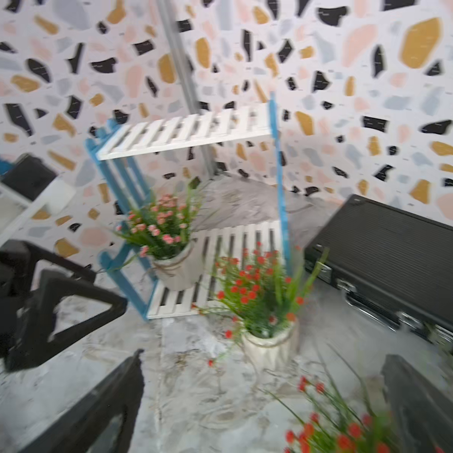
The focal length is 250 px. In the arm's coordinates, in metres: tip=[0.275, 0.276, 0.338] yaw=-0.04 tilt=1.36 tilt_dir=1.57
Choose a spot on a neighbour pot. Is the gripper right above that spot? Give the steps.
Neighbour pot: at (177, 271)
Spot straight below the gripper: below the picture
Gap right in the picture ≈ -0.208 m
Gap up in the picture ≈ 0.278 m
Picture right, in the arm's axes = (cos(yaw), sin(yaw)) = (cos(-0.04), sin(-0.04)) = (0.999, -0.040)
Picture up, in the arm's axes = (-sin(yaw), cos(yaw)) = (0.040, 0.999)
Move = gap right · picture right + gap up · picture up = -0.208 · (0.999, -0.040) + 0.278 · (0.040, 0.999) = (-0.197, 0.286) m
New position = tip + move = (0.275, 0.276) + (-0.197, 0.286) = (0.078, 0.562) m
Length of the move = √((-0.197)² + 0.286²) = 0.347 m
Lined up (within 0.02 m)? 0.347 ≥ 0.02, so no
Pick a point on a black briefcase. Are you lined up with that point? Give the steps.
Black briefcase: at (419, 272)
Spot straight below the gripper: below the picture
Gap right in the picture ≈ 0.212 m
Gap up in the picture ≈ 0.239 m
Picture right, in the arm's axes = (cos(yaw), sin(yaw)) = (cos(-0.04), sin(-0.04)) = (0.999, -0.040)
Picture up, in the arm's axes = (-sin(yaw), cos(yaw)) = (0.040, 0.999)
Move = gap right · picture right + gap up · picture up = 0.212 · (0.999, -0.040) + 0.239 · (0.040, 0.999) = (0.221, 0.230) m
New position = tip + move = (0.275, 0.276) + (0.221, 0.230) = (0.496, 0.506) m
Length of the move = √(0.221² + 0.230²) = 0.319 m
Lined up (within 0.02 m)? 0.319 ≥ 0.02, so no
